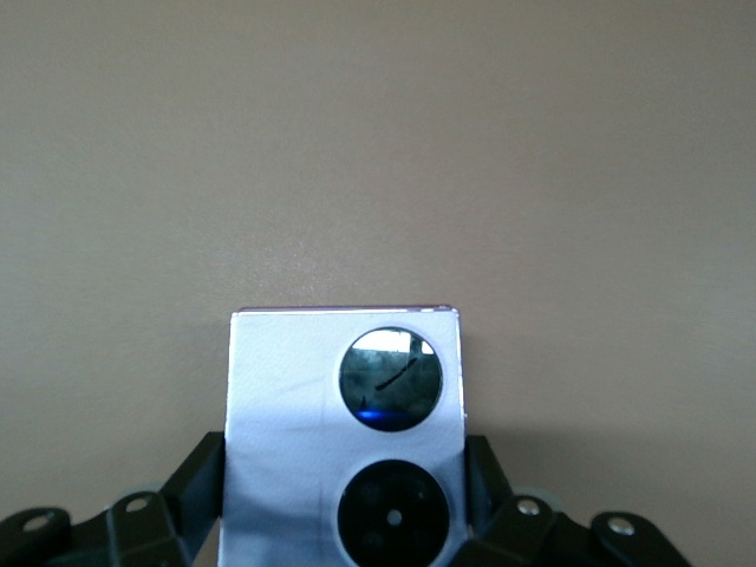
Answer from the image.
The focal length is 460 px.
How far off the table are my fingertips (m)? The drop is 0.016 metres.
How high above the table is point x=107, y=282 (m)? It's 0.000 metres up.
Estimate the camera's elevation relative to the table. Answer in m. It's 0.188 metres up.
